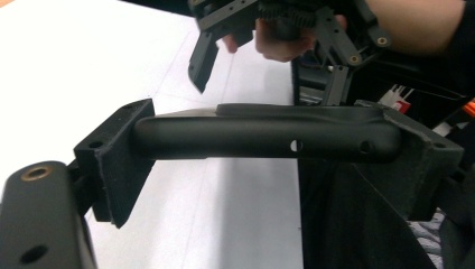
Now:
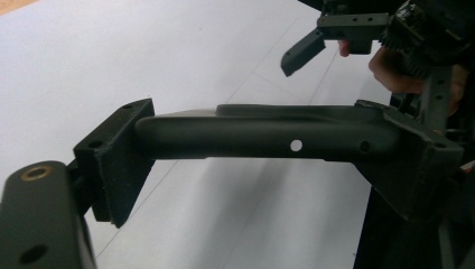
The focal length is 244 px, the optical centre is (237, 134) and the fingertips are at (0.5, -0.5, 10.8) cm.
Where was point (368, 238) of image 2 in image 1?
[307, 211]
